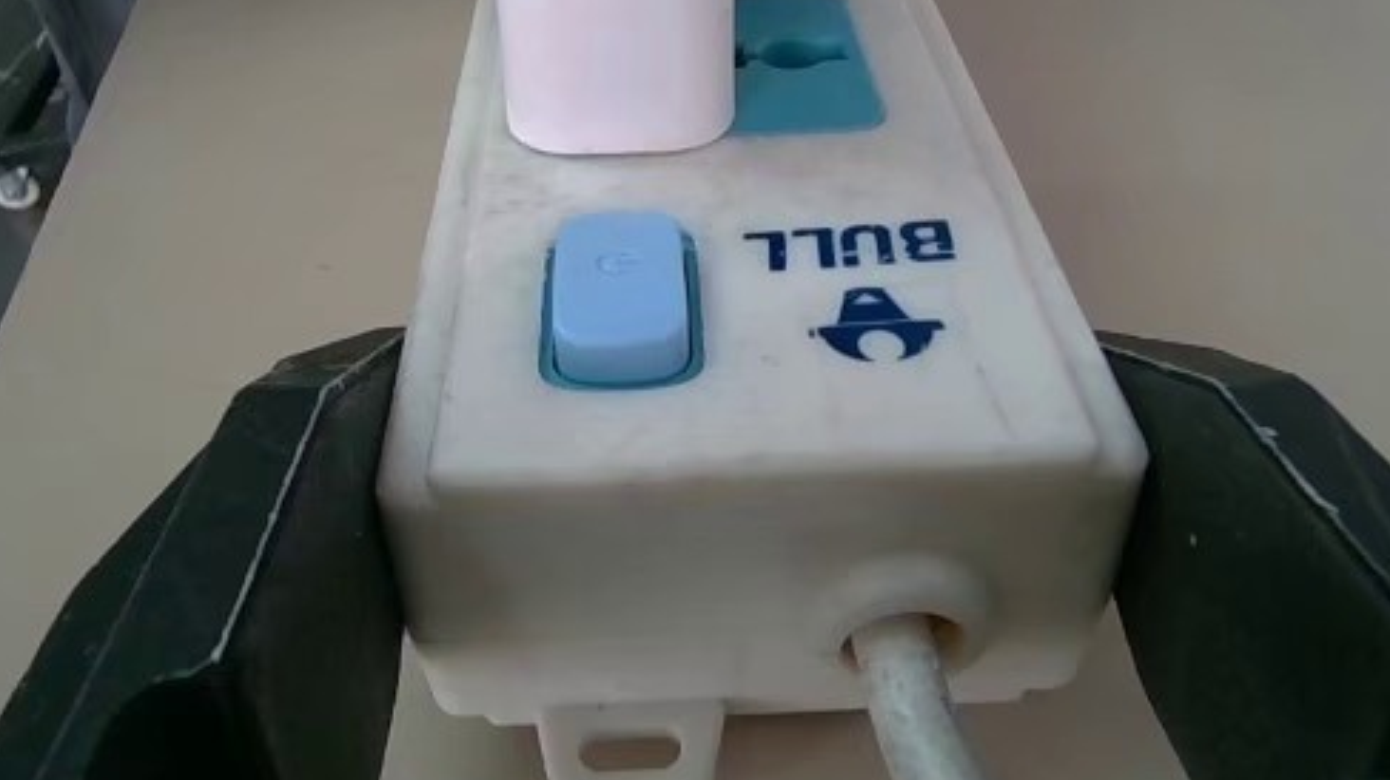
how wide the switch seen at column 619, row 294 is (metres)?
about 0.011 m
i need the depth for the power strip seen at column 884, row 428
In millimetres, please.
about 81 mm
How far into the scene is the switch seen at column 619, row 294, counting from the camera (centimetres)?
about 8.9 cm
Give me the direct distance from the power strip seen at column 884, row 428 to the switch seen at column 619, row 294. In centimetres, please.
about 2.3 cm
